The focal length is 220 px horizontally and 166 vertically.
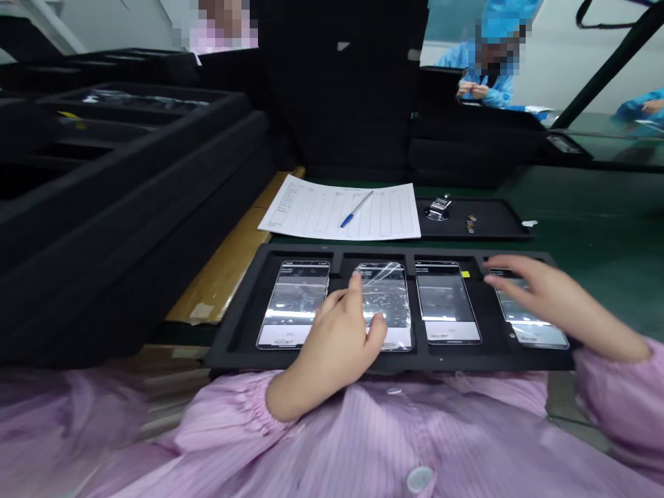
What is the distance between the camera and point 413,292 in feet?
1.024

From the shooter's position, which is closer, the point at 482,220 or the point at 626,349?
the point at 626,349

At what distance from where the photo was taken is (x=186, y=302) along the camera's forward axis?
13.67 inches

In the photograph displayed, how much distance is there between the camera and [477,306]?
28.8cm

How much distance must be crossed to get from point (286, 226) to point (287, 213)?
0.137ft

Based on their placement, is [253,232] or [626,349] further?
[253,232]

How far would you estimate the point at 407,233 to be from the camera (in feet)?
1.269

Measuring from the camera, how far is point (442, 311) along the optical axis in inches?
11.39

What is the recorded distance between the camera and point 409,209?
0.427m

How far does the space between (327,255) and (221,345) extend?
199 mm

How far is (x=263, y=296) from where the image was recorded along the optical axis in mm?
341

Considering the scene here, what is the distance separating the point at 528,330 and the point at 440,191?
45.6cm

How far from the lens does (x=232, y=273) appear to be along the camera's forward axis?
0.377 m

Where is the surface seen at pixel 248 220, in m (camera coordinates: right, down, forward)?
(-0.148, -0.069, 0.440)

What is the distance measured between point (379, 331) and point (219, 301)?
0.768ft

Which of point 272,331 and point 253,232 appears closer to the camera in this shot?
point 272,331

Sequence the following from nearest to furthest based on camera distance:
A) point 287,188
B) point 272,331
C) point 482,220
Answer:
point 272,331
point 482,220
point 287,188

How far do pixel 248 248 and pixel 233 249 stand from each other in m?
0.024

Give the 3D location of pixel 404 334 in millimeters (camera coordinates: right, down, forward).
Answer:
(96, 148, 276)

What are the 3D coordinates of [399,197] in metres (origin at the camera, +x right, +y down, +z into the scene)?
(0.151, -0.150, 0.467)

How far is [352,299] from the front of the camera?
9.83 inches

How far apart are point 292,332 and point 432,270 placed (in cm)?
23.3

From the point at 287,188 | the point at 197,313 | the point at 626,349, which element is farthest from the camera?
the point at 287,188
